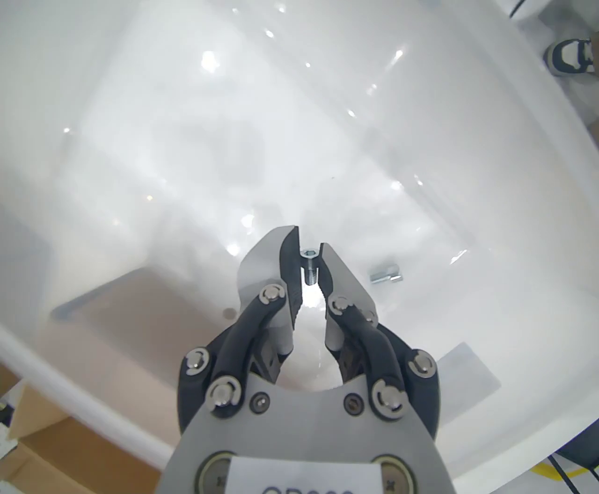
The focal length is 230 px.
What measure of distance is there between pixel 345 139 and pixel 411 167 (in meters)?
0.05

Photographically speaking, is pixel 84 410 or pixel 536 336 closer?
pixel 84 410

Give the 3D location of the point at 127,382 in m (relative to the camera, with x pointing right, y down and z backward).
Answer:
(-0.086, 0.068, -0.107)

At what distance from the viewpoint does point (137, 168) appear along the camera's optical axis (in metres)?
0.15

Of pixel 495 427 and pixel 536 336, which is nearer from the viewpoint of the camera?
pixel 536 336

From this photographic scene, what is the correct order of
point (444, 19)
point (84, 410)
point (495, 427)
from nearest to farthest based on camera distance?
point (84, 410) → point (444, 19) → point (495, 427)

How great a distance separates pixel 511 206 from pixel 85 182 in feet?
1.00

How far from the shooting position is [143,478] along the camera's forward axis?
210 mm

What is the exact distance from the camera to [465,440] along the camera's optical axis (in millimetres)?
226

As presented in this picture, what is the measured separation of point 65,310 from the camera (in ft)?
0.36

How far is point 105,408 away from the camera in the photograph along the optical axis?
0.09 m

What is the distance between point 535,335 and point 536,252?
83 mm

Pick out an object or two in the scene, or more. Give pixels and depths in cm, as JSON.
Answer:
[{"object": "short threaded bolt", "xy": [310, 268], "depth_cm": 12.7}]

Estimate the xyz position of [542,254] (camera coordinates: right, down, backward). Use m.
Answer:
(0.184, 0.005, -0.156)

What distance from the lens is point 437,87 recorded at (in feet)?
0.42

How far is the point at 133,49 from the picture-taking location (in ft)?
0.42

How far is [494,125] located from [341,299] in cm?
15.0

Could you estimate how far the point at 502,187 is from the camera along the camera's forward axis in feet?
0.47
